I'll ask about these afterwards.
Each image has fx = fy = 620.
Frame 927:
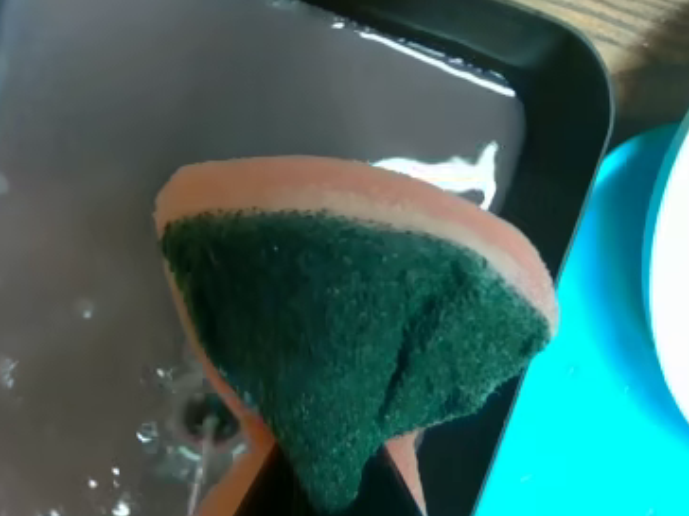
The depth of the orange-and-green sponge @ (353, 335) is 7.4 centimeters.
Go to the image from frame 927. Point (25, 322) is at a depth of 19.1 centimeters.
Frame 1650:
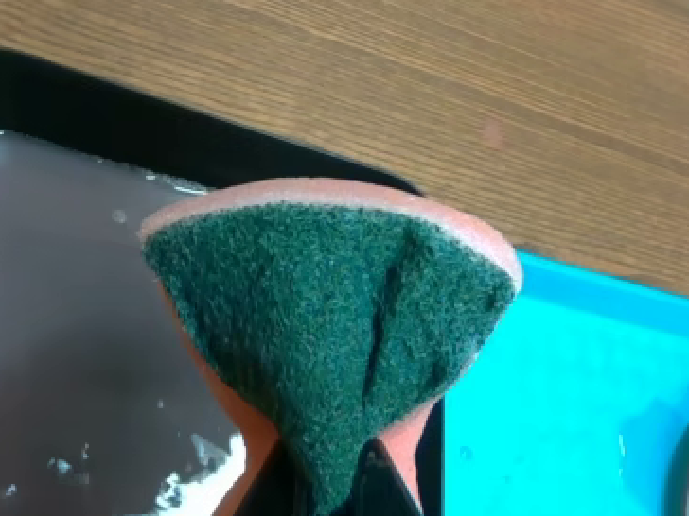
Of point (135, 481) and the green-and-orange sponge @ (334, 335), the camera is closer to the green-and-orange sponge @ (334, 335).
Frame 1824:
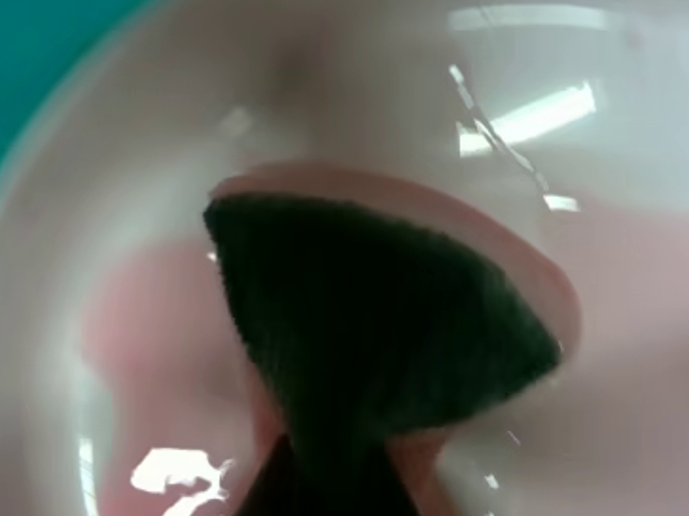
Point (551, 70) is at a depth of 9.1 centimeters.
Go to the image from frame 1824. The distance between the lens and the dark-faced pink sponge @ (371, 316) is 9.3 centimeters.
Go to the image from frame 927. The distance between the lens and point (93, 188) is 18.9 centimeters.
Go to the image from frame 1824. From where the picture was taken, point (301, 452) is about 8.3 centimeters away.
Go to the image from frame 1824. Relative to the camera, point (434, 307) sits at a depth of 9.5 centimeters.
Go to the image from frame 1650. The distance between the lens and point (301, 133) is 28.3 centimeters.
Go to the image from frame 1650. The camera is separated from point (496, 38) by 37.2 centimeters.
